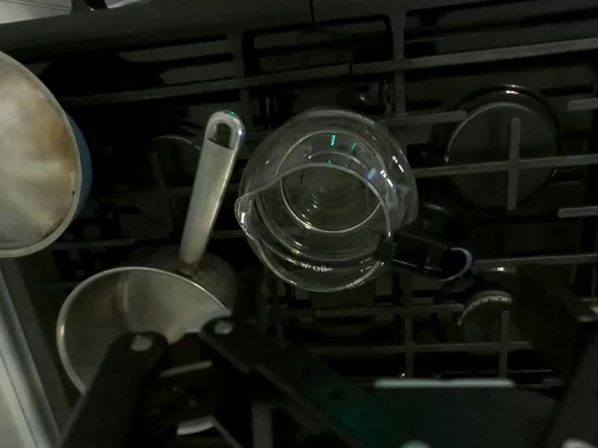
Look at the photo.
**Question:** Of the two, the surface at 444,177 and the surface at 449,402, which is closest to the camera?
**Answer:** The surface at 449,402.

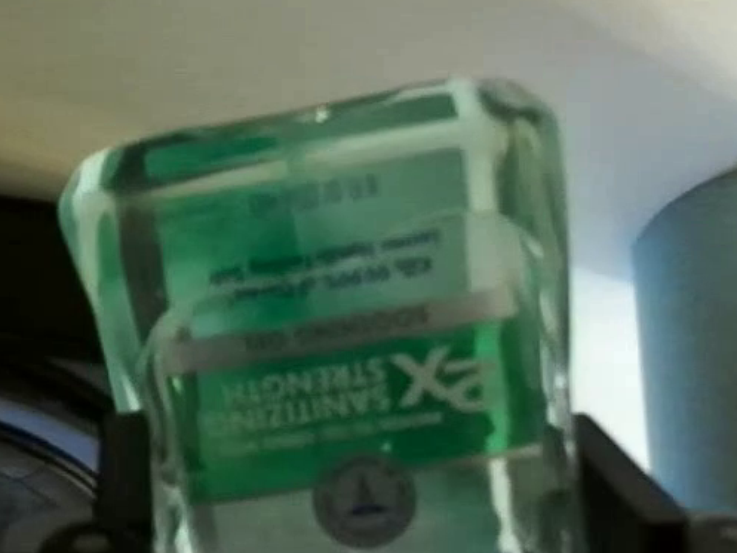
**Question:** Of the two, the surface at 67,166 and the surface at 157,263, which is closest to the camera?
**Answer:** The surface at 157,263.

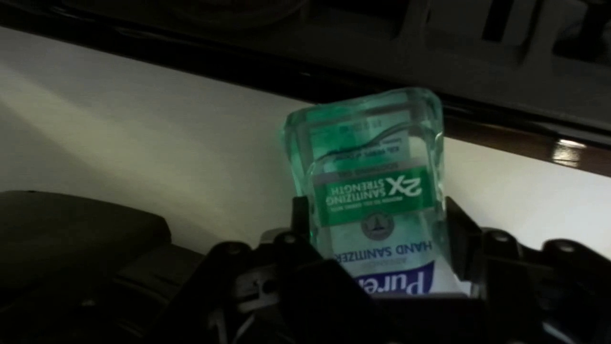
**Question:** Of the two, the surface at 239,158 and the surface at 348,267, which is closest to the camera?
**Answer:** The surface at 348,267.

